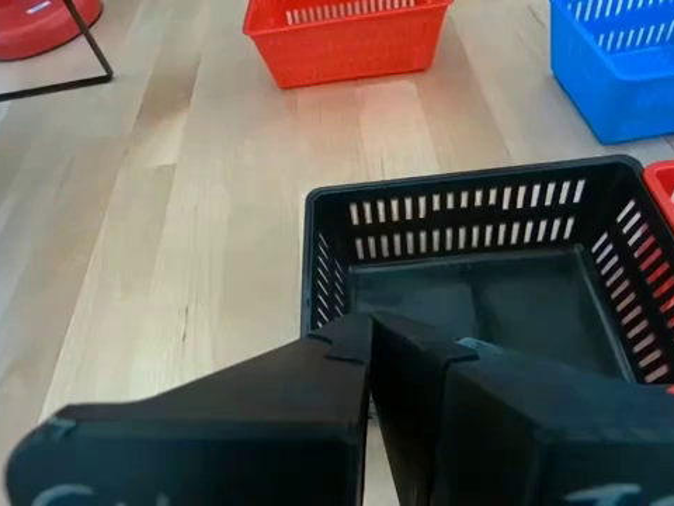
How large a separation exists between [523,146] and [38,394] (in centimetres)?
34.5

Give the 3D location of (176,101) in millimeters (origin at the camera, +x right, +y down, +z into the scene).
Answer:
(-151, -142, 425)

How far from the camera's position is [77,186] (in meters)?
0.37

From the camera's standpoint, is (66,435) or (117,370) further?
(117,370)

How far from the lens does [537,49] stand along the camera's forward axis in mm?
396

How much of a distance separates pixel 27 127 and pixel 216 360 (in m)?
0.35

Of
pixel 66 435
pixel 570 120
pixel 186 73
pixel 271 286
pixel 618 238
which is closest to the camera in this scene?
pixel 66 435

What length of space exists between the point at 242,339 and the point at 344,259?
0.07m

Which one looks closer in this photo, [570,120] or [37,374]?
[37,374]

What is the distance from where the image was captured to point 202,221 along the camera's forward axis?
0.32 m

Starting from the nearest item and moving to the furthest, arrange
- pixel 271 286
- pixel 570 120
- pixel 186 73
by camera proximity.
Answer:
pixel 271 286 < pixel 570 120 < pixel 186 73

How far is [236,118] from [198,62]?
0.12 metres

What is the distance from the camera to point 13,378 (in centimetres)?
25.6

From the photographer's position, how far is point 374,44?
36.7cm

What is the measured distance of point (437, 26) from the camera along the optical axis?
0.36m

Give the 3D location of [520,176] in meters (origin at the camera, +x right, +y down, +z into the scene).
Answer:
(0.091, -0.038, 0.227)

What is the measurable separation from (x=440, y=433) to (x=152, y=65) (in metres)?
0.52

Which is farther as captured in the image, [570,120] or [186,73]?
[186,73]

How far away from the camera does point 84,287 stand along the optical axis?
29.5cm

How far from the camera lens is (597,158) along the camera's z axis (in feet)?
0.73

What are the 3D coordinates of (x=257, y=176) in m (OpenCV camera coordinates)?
(-0.060, -0.058, 0.344)

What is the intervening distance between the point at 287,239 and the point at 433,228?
0.10m

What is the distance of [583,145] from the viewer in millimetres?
315
